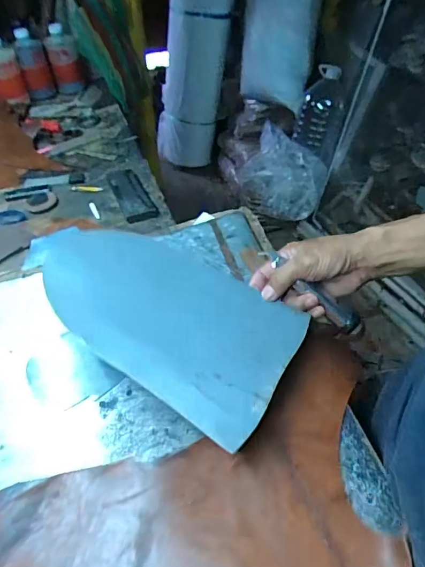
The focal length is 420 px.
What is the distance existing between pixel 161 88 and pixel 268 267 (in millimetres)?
2073

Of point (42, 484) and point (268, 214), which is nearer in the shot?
point (42, 484)

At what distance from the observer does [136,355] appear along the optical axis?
43.2 cm

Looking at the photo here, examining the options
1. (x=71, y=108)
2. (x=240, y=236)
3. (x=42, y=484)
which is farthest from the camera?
(x=71, y=108)

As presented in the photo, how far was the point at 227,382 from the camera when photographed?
1.377ft

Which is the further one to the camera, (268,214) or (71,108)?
(268,214)

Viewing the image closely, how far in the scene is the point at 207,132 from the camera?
2139mm

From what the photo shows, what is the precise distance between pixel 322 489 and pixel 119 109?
0.93m

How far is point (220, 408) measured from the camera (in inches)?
15.96

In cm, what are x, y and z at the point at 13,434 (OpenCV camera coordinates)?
(-21.6, 16.4, 45.6)

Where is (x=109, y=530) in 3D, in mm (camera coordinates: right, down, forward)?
(-94, 227, 387)

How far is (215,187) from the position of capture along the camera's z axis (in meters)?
2.28

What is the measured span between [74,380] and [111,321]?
9.7 centimetres

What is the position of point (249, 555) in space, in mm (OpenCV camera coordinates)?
(32, 238, 369)

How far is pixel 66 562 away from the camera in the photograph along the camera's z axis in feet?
1.23

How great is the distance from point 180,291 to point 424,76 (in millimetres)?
1487

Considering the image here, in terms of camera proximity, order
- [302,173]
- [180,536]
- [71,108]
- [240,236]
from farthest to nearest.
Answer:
[302,173] > [71,108] > [240,236] > [180,536]

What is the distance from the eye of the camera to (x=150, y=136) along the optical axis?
2.00 metres

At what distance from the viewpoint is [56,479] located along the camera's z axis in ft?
1.39

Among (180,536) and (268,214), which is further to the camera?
(268,214)

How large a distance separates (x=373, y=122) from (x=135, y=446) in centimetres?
168.6

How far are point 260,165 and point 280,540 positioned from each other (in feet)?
5.49

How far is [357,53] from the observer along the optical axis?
5.386 feet
